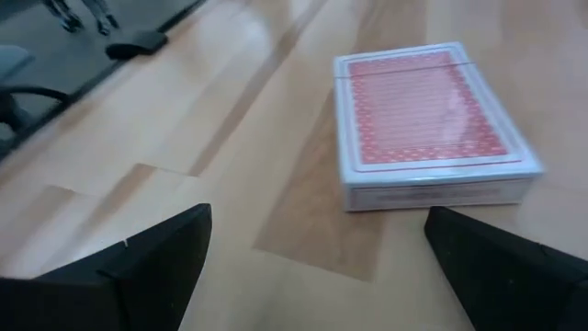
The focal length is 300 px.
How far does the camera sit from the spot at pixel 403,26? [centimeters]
13.5cm.
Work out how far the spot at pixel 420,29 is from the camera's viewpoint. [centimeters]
About 13.1cm from the camera.
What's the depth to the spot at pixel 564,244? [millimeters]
72mm or so.
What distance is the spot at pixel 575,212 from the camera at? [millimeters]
That's 74mm.
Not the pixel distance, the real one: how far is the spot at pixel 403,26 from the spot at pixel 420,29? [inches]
About 0.3in.
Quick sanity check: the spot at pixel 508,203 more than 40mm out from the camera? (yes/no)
yes
